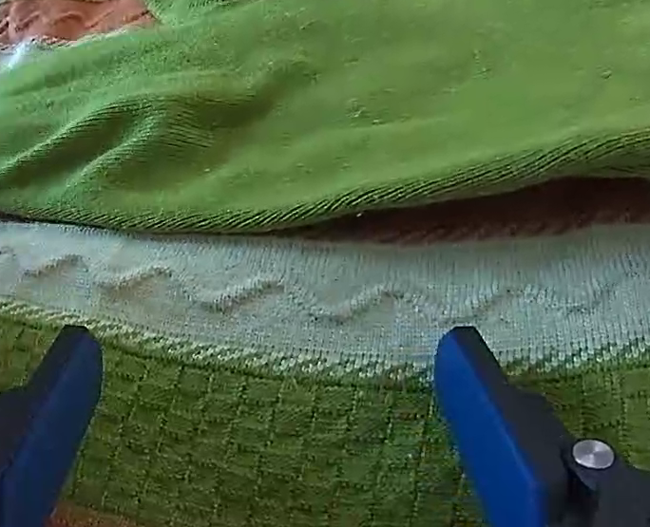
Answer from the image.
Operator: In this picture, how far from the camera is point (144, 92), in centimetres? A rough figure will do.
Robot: about 18 centimetres
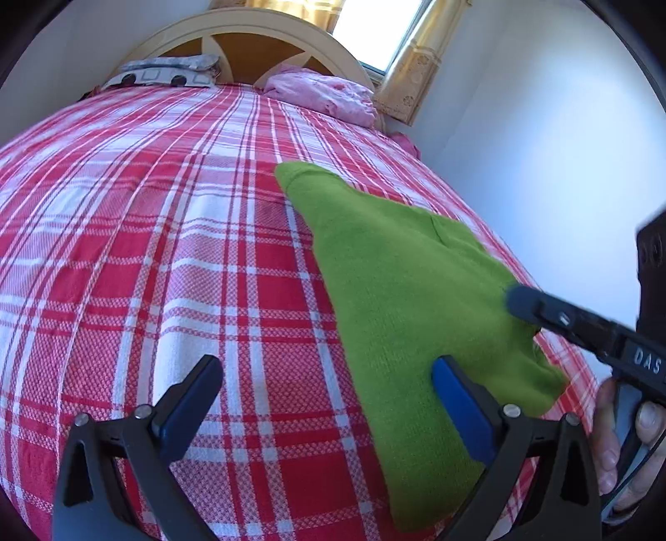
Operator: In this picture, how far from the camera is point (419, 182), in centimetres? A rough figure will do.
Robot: about 54 centimetres
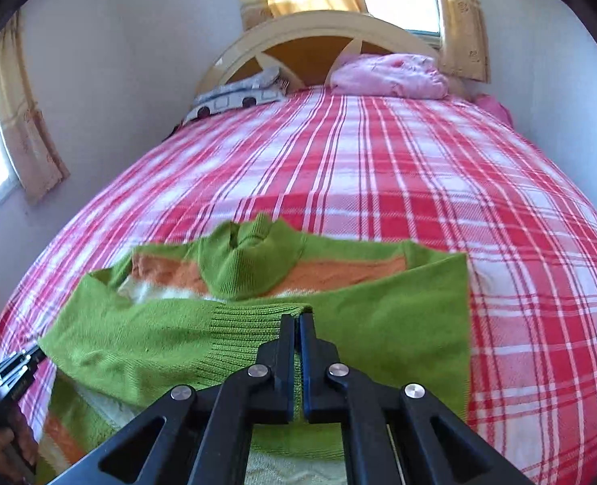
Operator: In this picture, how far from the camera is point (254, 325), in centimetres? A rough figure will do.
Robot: about 18 centimetres
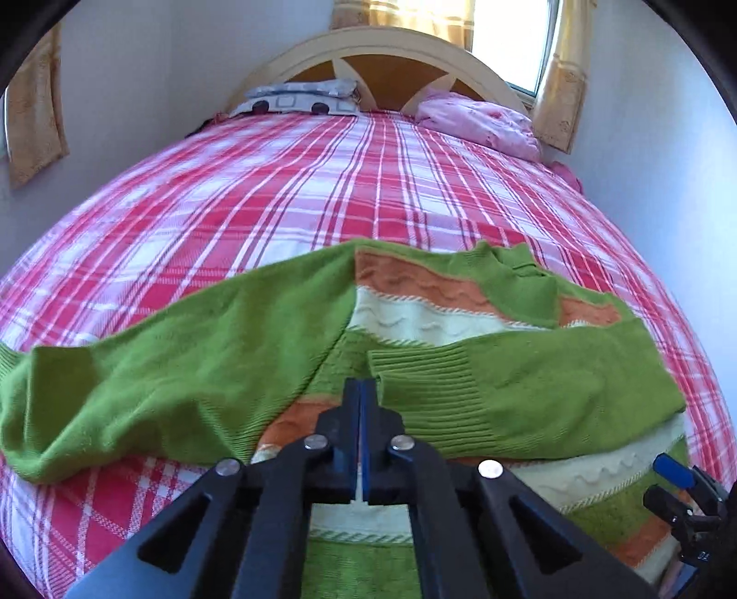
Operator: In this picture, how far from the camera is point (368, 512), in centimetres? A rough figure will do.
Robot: about 10 centimetres
